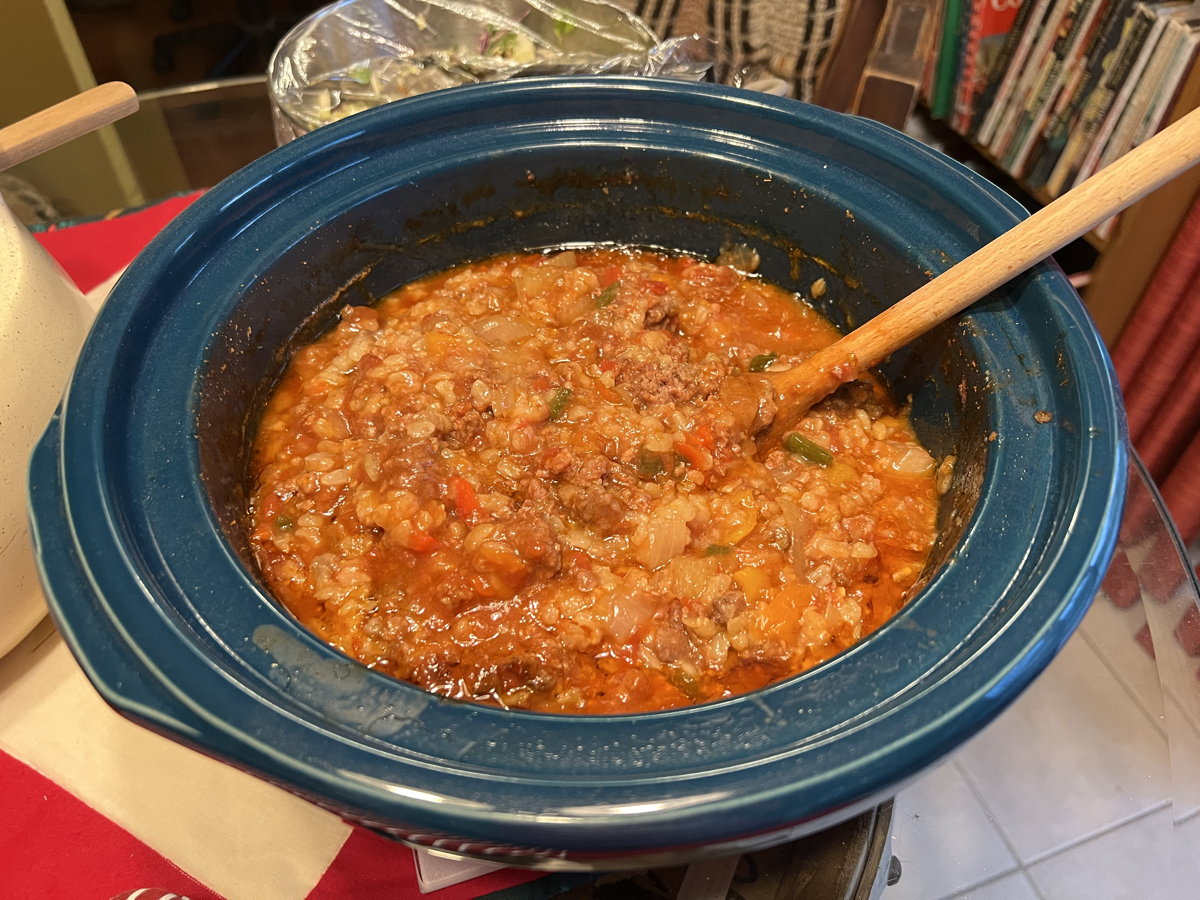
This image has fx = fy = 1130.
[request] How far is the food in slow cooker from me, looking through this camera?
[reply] 0.373m
